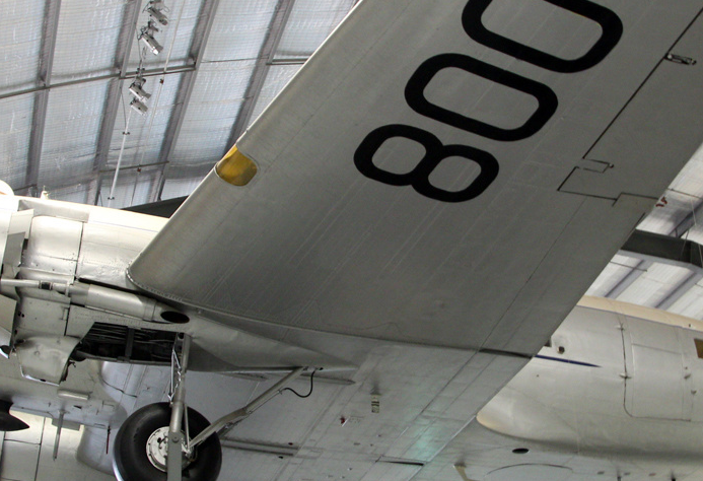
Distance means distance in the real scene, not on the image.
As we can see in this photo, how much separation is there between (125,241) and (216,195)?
1835 millimetres

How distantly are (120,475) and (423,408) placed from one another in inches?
108

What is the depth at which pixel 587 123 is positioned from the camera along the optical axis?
7005 mm

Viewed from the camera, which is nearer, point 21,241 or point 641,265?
point 21,241

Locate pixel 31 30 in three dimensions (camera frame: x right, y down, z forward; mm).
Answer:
(-4736, -3100, 16186)

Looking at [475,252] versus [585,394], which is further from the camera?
[585,394]

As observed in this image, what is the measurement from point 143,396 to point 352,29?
15.2 ft

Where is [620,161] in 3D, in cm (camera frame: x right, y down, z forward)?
(177, -52, 725)

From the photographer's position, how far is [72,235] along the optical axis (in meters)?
8.92

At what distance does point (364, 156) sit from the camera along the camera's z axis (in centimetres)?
702

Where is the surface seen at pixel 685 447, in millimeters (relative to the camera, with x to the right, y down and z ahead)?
(3673, 2276, 12042)

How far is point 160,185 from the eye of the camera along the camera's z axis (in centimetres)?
2096

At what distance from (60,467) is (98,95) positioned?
822cm

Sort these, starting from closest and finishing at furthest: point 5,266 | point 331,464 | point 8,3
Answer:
point 5,266 < point 331,464 < point 8,3

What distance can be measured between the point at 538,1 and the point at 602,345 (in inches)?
241

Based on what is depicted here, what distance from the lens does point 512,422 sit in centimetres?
1115

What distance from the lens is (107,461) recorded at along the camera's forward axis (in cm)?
1165

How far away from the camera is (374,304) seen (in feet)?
27.2

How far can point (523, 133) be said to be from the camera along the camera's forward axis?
7.01 metres

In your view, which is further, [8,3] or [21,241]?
[8,3]

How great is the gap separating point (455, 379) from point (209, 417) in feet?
8.40

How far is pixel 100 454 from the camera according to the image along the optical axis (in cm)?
1160

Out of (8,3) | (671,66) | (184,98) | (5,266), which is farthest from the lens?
(184,98)
